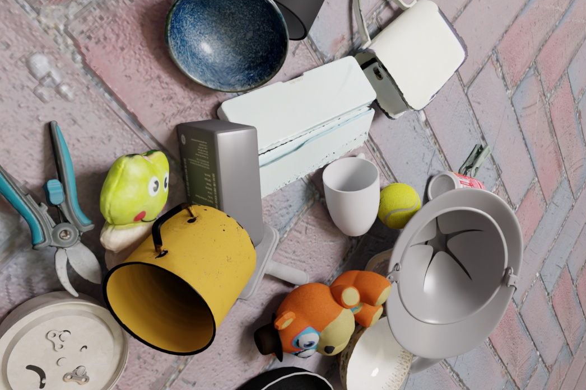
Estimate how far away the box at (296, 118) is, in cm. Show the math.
Opposite edges: (258, 152), (375, 91)
Actual span: about 15.8 cm
Span in pixels = sqrt((375 - 258)^2 + (152 - 91)^2) = 132 px
Focal length: about 510 px
Distance = focal length * actual span / span in pixels = 510 * 15.8 / 132 = 61.0 cm
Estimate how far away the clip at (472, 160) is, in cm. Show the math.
Opposite edges: (484, 144), (465, 175)
Actual span: about 6.5 cm
Span in pixels = sqrt((484 - 465)^2 + (175 - 144)^2) = 36 px
Distance = focal length * actual span / span in pixels = 510 * 6.5 / 36 = 92.1 cm
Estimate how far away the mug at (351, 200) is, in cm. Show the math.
Opposite edges: (351, 156), (351, 236)
Actual span: about 10.7 cm
Span in pixels = 236 - 156 = 80 px
Distance = focal length * actual span / span in pixels = 510 * 10.7 / 80 = 68.2 cm
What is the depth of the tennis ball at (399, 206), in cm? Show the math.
Opposite edges: (399, 182), (399, 229)
Actual span: about 6.7 cm
Span in pixels = 229 - 182 = 47 px
Distance = focal length * actual span / span in pixels = 510 * 6.7 / 47 = 72.7 cm
